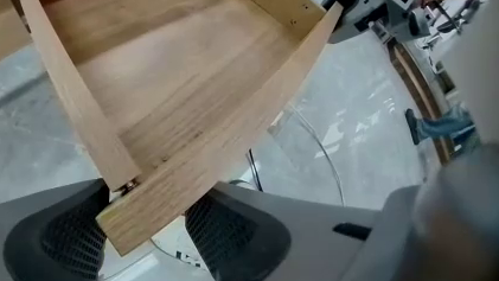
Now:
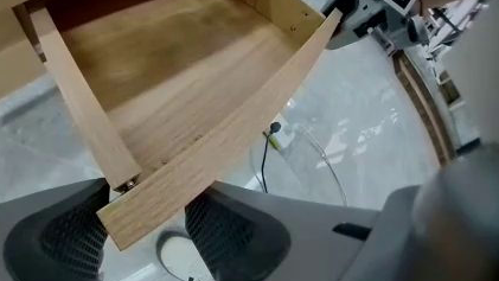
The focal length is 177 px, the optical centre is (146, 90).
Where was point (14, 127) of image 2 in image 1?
[9, 110]
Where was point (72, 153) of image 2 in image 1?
[63, 132]
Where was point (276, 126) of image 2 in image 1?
hidden
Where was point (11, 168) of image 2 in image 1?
[5, 149]
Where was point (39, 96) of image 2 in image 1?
[32, 80]
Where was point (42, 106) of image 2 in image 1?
[35, 89]
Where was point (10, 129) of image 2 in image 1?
[4, 113]
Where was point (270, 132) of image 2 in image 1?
hidden
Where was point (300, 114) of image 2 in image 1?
hidden
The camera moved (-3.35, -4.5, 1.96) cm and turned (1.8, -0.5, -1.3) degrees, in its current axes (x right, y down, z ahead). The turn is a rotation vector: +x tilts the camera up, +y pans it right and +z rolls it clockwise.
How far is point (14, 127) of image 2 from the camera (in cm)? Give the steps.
Same point in image 1: (9, 110)
Lens distortion: too large to triangulate
Depth by eye ≈ 47.0 cm
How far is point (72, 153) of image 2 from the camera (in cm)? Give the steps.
Same point in image 1: (63, 132)
Lens distortion: too large to triangulate
Depth by eye ≈ 45.6 cm
